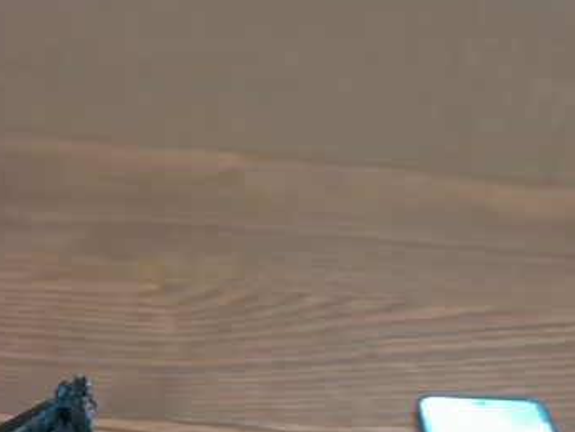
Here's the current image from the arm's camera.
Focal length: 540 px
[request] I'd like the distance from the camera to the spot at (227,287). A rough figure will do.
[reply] About 40cm from the camera.
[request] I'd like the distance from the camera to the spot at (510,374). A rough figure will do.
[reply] About 34cm from the camera.
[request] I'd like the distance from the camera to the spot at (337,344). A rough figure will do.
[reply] About 36cm from the camera.
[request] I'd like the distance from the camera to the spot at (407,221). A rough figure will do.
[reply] About 51cm from the camera.
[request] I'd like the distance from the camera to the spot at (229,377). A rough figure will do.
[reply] About 33cm from the camera.
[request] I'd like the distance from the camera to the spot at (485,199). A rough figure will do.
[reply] About 57cm from the camera.
